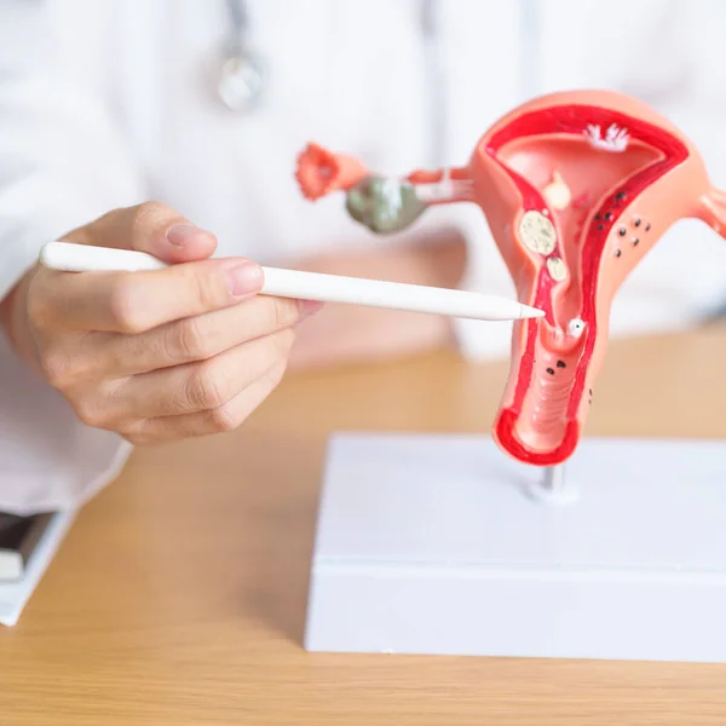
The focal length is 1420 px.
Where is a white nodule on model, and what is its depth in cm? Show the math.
Position in the image: (537, 232)
Opposite edges: (525, 212), (549, 253)
Apparent size = sqrt((549 - 525)**2 + (253 - 212)**2) = 48 px
True size ~ 1.7 cm
Distance from the camera = focal length * true size / apparent size = 1420 * 1.7 / 48 = 50.3 cm
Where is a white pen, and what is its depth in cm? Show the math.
Position in the image: (309, 286)
Opposite edges: (40, 253), (541, 315)
Apparent size = sqrt((541 - 40)**2 + (315 - 253)**2) = 505 px
True size ~ 17.1 cm
Distance from the camera = focal length * true size / apparent size = 1420 * 17.1 / 505 = 48.1 cm
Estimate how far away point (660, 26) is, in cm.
74.0
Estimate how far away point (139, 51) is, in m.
0.698
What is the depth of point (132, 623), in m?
0.543
